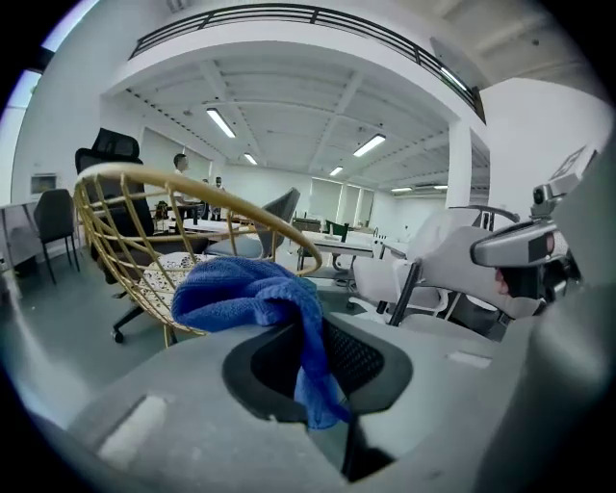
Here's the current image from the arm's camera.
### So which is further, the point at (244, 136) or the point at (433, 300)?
the point at (244, 136)

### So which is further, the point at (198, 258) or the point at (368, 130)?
the point at (368, 130)

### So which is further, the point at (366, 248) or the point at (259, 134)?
the point at (259, 134)

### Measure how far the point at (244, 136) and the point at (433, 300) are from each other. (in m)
4.87 m

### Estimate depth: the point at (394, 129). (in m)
2.17 m

